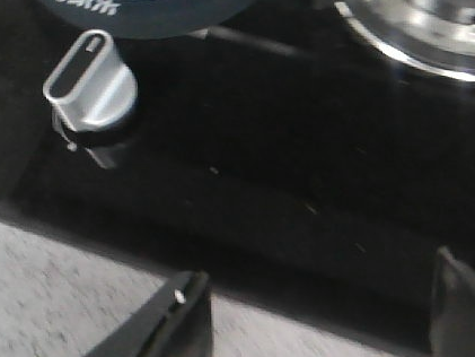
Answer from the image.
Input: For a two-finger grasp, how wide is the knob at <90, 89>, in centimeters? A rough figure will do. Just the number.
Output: 4
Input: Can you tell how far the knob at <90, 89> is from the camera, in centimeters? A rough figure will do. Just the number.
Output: 27
